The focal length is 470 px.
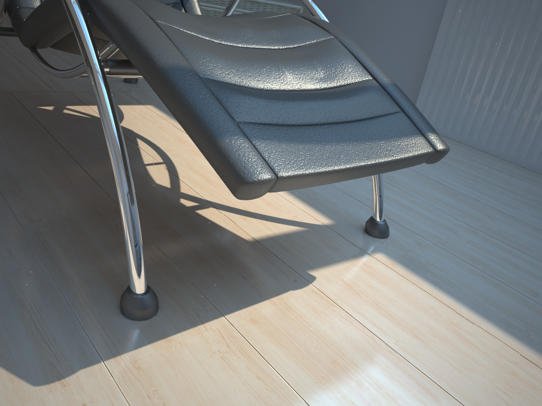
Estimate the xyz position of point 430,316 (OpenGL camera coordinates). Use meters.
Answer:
(0.37, -0.26, -1.08)

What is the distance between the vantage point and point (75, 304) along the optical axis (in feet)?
3.01

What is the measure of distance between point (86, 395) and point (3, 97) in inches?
64.8

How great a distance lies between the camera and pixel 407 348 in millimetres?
964

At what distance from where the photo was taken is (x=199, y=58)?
0.91m

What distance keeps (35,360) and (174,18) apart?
2.35 feet

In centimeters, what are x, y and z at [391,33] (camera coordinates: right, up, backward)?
(75, 105, -291)

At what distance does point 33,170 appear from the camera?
1401 millimetres

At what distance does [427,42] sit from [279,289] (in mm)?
2202

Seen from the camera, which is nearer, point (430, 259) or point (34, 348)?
point (34, 348)

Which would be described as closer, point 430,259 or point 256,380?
point 256,380

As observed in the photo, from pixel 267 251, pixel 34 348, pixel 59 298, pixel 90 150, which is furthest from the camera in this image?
pixel 90 150

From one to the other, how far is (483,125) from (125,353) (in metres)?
2.22

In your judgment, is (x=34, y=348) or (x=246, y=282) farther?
(x=246, y=282)

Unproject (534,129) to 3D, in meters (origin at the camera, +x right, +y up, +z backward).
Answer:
(1.27, 0.35, -2.26)

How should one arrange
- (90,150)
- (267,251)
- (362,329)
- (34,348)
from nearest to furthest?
(34,348)
(362,329)
(267,251)
(90,150)

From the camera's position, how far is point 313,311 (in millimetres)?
1022

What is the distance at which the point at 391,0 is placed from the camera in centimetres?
287

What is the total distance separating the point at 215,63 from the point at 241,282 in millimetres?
482

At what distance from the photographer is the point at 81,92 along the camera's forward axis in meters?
2.21

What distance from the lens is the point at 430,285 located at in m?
1.20

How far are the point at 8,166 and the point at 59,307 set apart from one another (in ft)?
2.28

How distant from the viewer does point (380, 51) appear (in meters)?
2.99
